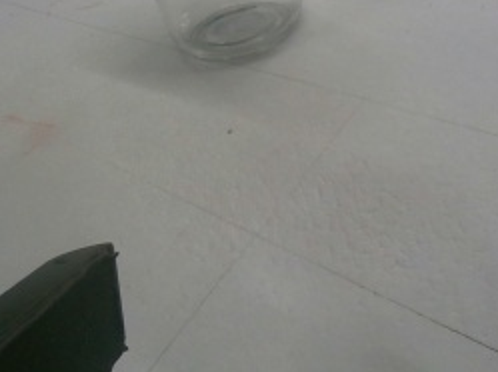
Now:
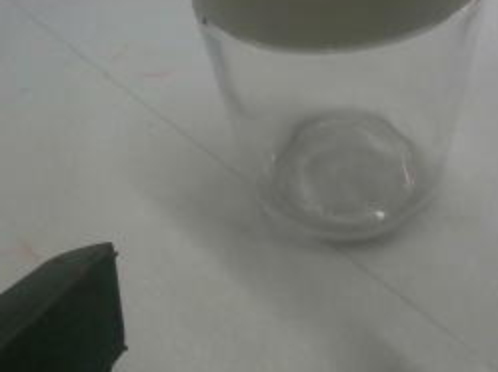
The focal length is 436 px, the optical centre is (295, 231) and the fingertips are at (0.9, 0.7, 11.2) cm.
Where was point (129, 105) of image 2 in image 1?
[71, 27]
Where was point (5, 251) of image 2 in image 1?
out of view
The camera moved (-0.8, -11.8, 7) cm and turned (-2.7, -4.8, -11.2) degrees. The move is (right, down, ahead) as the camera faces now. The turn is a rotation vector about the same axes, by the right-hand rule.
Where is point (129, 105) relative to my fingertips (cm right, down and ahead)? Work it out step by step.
Same point in image 1: (71, 27)
Lens distortion: small
Without the rotation = (71, 27) rotated by (2.7, 4.8, 11.2) degrees = (155, -27)
Disparity in y = -27 - 105 = -132 px
Pixels from centre = -27 - 231 = -258 px
Depth = (focal length · move down - pixels from centre · move ahead) / disparity = (436 · (-11.8) - (-258) · 7) / (-132) = (-5144.8 - (-1806)) / (-132) = -3338.8 / (-132) = 25.3 cm
Right of the camera ≈ -9.7 cm
Down from the camera ≈ -7.4 cm
From the fingertips = (right, down, depth) - fingertips = (-9.7, -7.4, 25.3) - (0.9, 0.7, 11.2) = (-10.6, -8.1, 14.1) cm
Between the fingers? no
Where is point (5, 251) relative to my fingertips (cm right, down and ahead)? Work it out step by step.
Same point in image 1: out of view, so can't triangulate
Estimated depth ≈ 19.9 cm
Right of the camera ≈ -13.4 cm
Down from the camera ≈ 0.9 cm
From the fingertips = (right, down, depth) - fingertips = (-13.4, 0.9, 19.9) - (0.9, 0.7, 11.2) = (-14.3, 0.2, 8.7) cm
Between the fingers? no
